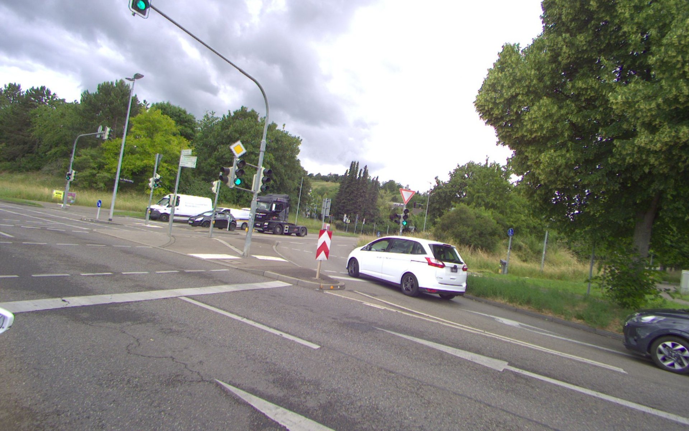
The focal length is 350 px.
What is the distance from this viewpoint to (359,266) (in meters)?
12.0

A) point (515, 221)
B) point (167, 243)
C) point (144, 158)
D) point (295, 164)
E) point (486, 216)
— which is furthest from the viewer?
point (295, 164)

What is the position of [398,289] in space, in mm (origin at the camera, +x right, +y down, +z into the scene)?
(1655, 1949, 11209)

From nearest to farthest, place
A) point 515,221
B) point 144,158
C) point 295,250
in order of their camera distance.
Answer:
point 295,250, point 515,221, point 144,158

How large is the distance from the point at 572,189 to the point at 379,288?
6815mm

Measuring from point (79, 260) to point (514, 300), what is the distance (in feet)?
38.4

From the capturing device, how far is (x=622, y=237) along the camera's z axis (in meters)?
10.5

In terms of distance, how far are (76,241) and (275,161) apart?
164ft

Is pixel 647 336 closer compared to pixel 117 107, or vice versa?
pixel 647 336

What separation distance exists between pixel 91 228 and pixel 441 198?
37254 mm

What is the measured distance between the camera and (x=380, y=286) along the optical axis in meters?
10.7

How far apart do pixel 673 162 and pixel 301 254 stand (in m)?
13.9

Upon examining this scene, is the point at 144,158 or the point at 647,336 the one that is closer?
the point at 647,336

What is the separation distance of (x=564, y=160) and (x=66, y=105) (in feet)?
230

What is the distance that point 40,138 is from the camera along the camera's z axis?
178 feet

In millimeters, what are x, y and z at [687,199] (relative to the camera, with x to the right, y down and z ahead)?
(8080, -575, 8373)

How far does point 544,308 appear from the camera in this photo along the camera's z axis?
10.6 m

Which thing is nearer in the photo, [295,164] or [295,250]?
[295,250]

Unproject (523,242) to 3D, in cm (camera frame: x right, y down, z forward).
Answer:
(1391, 135, 2784)

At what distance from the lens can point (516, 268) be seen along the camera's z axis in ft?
77.7

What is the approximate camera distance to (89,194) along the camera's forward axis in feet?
132

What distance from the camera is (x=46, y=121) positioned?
53239 mm

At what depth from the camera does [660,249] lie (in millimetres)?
11660
